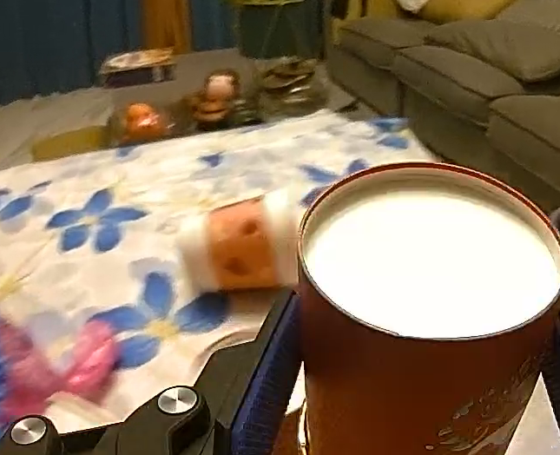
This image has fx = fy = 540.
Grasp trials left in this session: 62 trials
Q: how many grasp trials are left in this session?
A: There are 62 trials left in this session.
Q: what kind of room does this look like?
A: a living room
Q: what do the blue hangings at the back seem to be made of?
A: fabric
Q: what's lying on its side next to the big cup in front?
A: an orange and white container
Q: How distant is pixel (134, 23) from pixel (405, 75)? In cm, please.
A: 182.5 centimeters
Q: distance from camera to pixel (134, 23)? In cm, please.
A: 296.3 centimeters
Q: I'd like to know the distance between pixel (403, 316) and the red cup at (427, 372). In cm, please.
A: 1.0 centimeters
